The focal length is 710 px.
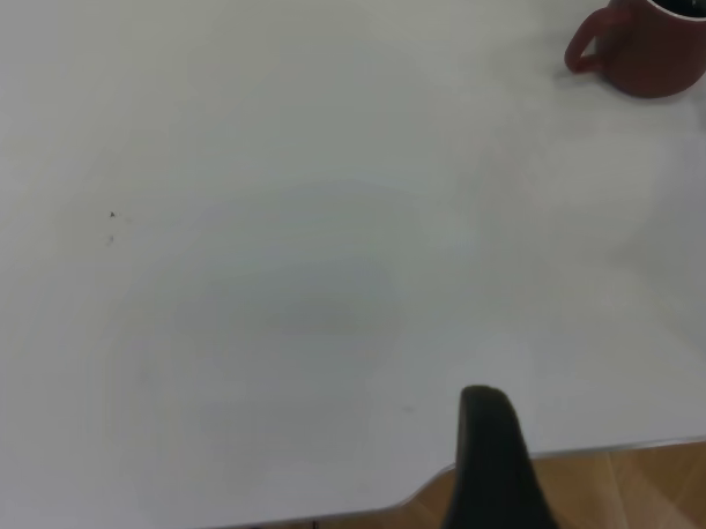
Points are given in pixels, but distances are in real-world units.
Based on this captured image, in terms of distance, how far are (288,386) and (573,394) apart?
0.629ft

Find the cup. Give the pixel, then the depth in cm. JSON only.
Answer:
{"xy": [660, 47], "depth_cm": 53.0}

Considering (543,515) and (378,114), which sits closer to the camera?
(543,515)

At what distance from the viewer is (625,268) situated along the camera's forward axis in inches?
20.38

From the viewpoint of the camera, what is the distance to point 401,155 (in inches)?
22.24

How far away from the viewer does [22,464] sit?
0.46m

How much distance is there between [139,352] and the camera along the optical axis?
0.49 meters

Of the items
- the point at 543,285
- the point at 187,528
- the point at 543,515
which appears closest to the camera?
the point at 543,515

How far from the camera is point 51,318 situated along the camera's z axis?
0.50m

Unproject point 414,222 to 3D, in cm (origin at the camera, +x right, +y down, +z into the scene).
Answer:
(4.6, -3.2, 53.6)

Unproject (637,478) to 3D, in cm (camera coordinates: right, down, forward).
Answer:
(52.5, 39.7, 130.9)

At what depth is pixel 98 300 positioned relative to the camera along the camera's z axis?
507 millimetres

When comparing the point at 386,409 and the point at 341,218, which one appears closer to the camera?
the point at 386,409

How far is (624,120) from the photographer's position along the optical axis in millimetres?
580

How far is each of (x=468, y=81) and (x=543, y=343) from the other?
0.783 ft

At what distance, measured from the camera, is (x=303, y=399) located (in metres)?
0.47

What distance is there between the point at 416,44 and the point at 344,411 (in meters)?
0.33

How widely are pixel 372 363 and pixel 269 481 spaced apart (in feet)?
0.34
